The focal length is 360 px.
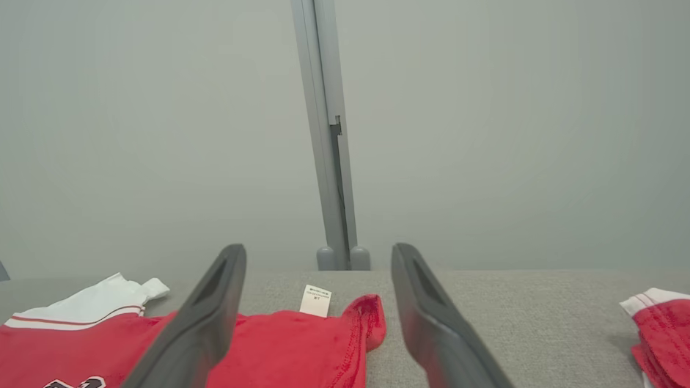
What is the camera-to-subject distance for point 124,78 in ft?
2.250

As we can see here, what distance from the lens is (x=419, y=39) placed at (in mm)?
601

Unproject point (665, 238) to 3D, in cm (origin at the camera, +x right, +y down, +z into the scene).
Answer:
(54.4, 7.6, 64.6)

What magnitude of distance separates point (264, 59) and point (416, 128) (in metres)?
0.290

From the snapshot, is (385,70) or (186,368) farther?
(385,70)

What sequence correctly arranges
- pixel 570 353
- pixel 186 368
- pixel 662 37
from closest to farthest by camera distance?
pixel 186 368 → pixel 570 353 → pixel 662 37

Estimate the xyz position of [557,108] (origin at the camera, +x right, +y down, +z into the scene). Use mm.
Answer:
(331, -132, 606)

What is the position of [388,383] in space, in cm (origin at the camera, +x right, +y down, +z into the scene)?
(3.0, 13.1, 24.6)

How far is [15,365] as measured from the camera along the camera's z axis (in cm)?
28.0

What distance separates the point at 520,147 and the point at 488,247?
7.44 inches

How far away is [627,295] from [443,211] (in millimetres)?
364

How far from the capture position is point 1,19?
67.8 cm

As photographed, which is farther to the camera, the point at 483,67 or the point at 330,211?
the point at 330,211

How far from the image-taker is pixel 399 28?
0.600 meters

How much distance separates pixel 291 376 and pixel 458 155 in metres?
0.503

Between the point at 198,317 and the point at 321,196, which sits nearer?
the point at 198,317

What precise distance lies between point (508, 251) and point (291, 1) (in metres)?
0.578

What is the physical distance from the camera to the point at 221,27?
63.3 centimetres

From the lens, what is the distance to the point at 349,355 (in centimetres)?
24.9

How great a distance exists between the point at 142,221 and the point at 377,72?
0.600m

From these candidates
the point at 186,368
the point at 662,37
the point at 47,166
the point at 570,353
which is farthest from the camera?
the point at 47,166

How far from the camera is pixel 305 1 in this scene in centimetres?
60.6

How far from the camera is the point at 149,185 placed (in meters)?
0.756
